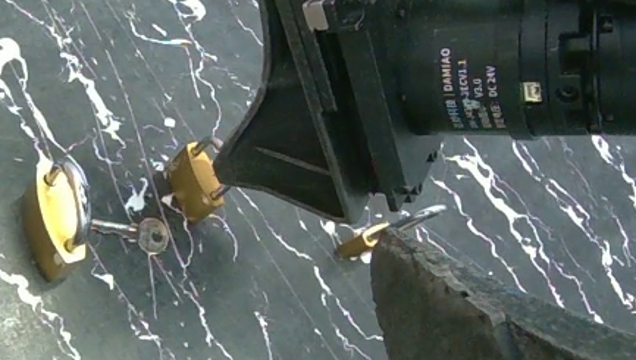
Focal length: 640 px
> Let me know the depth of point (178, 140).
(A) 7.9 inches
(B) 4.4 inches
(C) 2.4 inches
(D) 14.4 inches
(D) 14.4 inches
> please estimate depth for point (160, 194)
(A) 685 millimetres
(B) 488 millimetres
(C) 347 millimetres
(C) 347 millimetres
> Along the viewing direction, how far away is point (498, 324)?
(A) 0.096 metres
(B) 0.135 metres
(A) 0.096 metres
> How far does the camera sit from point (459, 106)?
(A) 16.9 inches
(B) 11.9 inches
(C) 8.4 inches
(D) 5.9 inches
(C) 8.4 inches
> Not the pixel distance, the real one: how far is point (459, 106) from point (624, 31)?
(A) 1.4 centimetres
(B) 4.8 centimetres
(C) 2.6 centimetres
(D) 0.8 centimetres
(B) 4.8 centimetres
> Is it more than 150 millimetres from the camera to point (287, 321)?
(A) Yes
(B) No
(A) Yes
